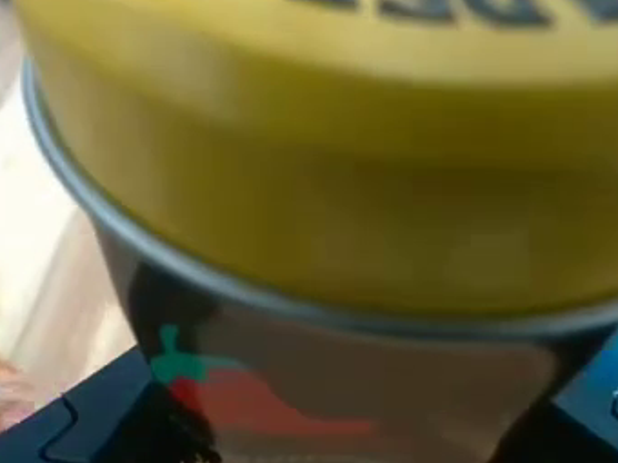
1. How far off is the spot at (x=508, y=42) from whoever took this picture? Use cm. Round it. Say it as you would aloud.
four centimetres
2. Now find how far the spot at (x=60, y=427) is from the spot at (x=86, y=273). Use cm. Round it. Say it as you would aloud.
twenty-eight centimetres
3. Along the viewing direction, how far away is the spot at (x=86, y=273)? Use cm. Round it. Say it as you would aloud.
thirty-two centimetres
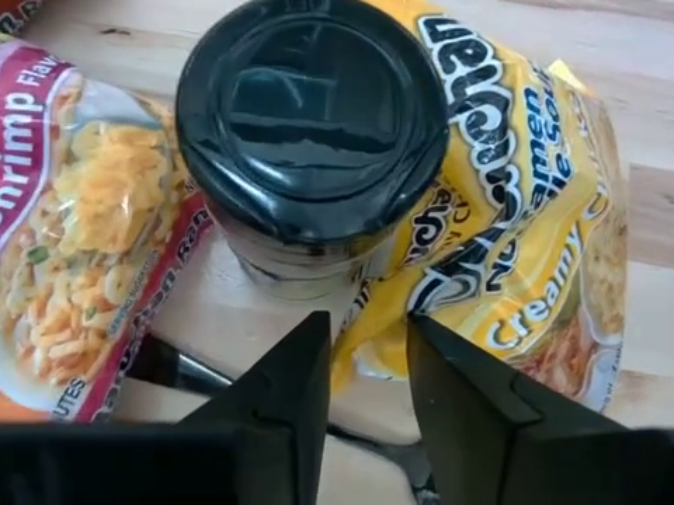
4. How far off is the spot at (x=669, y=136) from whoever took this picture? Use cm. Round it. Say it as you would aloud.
twenty centimetres
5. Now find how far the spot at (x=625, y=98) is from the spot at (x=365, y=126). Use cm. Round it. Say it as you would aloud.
nineteen centimetres
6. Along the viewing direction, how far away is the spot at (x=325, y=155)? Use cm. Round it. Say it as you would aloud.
seven centimetres
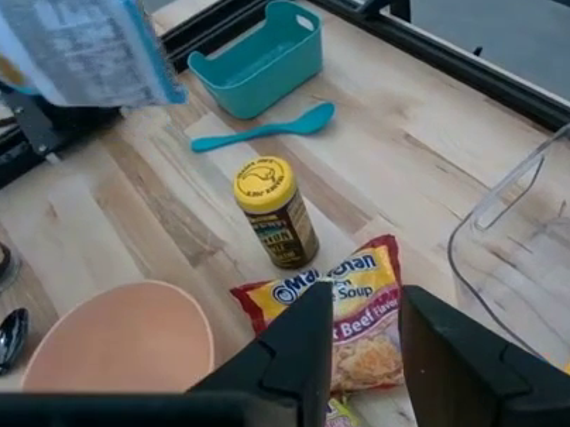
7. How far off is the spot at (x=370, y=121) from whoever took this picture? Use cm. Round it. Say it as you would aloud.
fifty-one centimetres
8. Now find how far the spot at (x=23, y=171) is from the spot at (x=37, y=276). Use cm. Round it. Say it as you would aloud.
eighteen centimetres
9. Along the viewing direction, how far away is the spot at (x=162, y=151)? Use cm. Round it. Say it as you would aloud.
fifty-seven centimetres
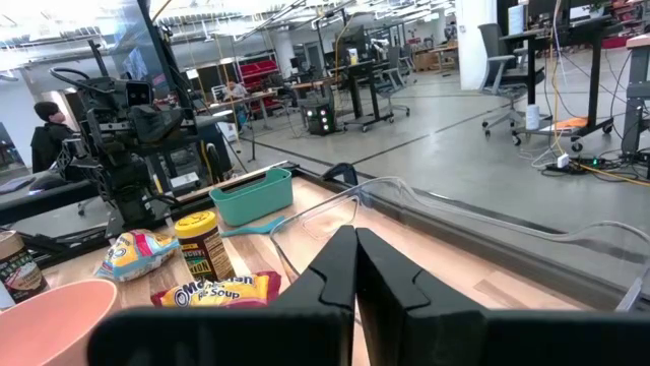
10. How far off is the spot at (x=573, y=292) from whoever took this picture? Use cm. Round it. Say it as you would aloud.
thirty-one centimetres
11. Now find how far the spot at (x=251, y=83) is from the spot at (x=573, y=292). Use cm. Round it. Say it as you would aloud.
four hundred ninety-six centimetres
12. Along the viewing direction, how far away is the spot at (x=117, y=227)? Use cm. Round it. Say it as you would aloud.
sixty-six centimetres
